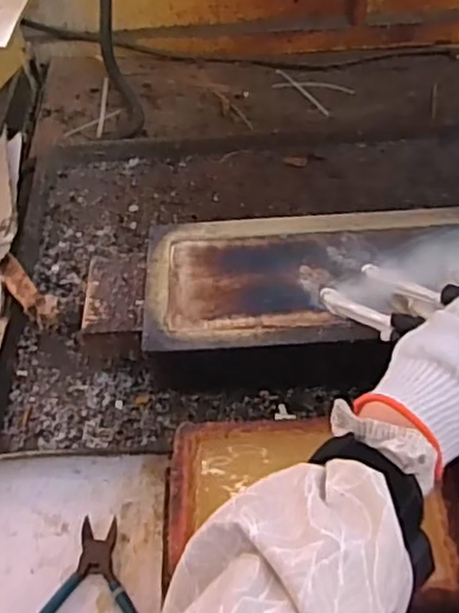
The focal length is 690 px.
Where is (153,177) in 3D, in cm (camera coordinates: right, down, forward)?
(-9.0, -15.5, 81.5)

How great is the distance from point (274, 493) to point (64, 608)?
271 millimetres

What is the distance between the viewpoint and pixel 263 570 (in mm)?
311

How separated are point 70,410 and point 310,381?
8.61 inches

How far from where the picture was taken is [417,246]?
0.606 m

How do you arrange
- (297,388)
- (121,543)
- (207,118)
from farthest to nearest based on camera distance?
(207,118), (297,388), (121,543)

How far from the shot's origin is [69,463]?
0.611 m

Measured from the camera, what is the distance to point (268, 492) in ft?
1.182

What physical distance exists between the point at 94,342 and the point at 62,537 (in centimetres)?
15.8

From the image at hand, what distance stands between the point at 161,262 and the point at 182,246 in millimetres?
26

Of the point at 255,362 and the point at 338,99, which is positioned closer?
the point at 255,362

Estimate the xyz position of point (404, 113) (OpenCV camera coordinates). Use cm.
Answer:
(22.6, -24.9, 87.1)

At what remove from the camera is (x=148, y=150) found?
836 millimetres

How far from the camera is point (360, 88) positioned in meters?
0.915

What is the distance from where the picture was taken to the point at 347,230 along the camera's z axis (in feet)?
2.108

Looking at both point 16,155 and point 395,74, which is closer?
point 16,155

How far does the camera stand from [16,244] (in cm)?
72.6

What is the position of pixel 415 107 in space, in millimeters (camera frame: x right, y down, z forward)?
(243, -260, 882)

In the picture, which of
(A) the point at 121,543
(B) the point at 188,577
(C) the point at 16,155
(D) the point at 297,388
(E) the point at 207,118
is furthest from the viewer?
(E) the point at 207,118

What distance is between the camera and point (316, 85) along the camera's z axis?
924 millimetres

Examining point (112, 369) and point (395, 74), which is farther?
point (395, 74)

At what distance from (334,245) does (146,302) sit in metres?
0.177

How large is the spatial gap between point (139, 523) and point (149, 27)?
69.9cm
